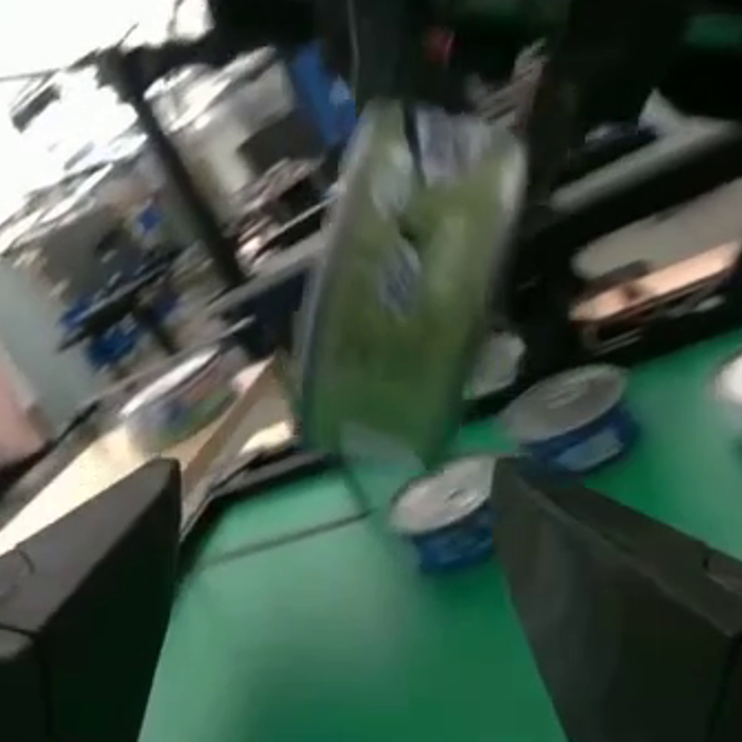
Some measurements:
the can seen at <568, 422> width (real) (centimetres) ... 7
